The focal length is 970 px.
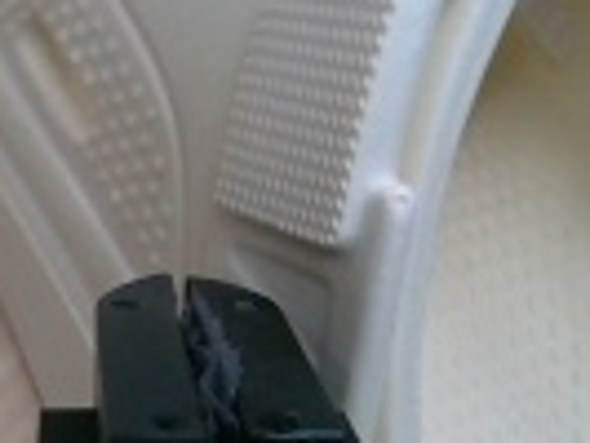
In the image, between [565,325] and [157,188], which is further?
[565,325]

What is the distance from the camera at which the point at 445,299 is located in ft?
0.62

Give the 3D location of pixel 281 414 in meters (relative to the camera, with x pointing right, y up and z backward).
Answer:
(-0.001, -0.017, -0.084)

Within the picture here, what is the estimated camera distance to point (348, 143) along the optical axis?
0.326 ft

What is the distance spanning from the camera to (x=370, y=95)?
9.9cm

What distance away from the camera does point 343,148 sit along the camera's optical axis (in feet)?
0.33

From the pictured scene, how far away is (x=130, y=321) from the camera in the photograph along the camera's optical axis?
0.330 ft

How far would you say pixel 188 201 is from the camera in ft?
0.39

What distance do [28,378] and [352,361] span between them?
0.219 ft

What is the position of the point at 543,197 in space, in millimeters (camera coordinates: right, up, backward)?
(46, 4, -202)

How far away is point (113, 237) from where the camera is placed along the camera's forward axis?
12.8 centimetres

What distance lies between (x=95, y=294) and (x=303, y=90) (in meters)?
0.04

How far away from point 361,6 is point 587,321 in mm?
115

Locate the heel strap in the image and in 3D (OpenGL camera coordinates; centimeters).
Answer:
(343,59), at (0.4, 1.6, -10.2)

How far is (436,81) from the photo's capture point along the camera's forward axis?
0.10 meters

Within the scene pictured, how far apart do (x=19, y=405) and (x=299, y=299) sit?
0.06 metres

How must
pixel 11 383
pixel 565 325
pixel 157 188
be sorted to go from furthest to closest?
pixel 565 325 > pixel 11 383 > pixel 157 188
